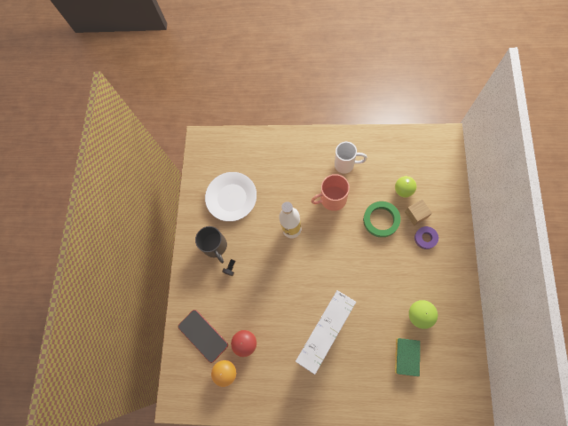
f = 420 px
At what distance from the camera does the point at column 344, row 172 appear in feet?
4.5 feet.
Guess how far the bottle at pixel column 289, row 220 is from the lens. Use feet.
3.9 feet.
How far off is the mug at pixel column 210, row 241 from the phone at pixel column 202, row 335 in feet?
1.0 feet.
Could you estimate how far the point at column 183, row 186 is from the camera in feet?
4.7 feet.
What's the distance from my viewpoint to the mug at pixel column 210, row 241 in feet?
4.4 feet.
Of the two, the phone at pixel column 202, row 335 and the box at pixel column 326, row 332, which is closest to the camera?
The box.
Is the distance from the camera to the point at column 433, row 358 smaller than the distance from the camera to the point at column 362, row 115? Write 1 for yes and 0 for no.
1
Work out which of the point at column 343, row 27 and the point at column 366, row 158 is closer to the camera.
The point at column 366, row 158.
